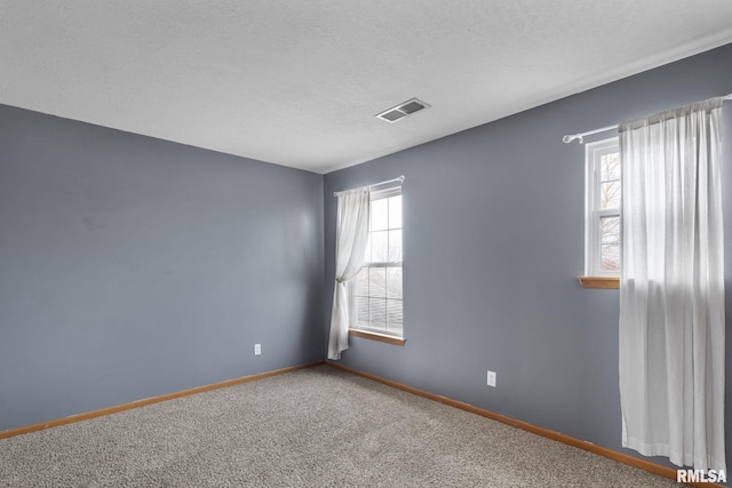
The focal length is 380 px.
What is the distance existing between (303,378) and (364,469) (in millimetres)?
1923

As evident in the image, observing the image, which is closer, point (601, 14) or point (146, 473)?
point (601, 14)

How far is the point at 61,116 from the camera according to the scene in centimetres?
299

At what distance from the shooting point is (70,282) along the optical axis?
3.02 metres

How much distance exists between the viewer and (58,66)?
7.38 feet

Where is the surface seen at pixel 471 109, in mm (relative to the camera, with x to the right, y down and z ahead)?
(806, -1028, 2879)

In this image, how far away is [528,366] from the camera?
2.78 meters

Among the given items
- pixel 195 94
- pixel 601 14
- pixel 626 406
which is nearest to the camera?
pixel 601 14

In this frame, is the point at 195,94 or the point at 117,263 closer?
the point at 195,94

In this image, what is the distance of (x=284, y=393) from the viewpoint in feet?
11.8

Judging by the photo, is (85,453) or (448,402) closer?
(85,453)

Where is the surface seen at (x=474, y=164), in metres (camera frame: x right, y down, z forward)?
(0.91, -0.68, 3.19)

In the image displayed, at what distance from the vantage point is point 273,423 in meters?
2.93

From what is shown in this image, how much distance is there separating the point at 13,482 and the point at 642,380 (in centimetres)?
362

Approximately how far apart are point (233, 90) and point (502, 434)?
3.06 meters

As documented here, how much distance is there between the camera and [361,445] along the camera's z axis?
256 centimetres

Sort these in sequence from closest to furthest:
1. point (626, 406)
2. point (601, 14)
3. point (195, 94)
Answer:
point (601, 14) → point (626, 406) → point (195, 94)

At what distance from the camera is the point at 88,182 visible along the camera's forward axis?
3.13 metres

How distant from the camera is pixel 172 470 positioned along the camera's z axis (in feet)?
7.45

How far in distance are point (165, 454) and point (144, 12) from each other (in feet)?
8.43

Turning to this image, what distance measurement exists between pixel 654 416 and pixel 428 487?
1.32m

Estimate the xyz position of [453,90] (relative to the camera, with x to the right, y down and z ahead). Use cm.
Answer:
(60, -105, 258)

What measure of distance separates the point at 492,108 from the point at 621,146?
939 mm
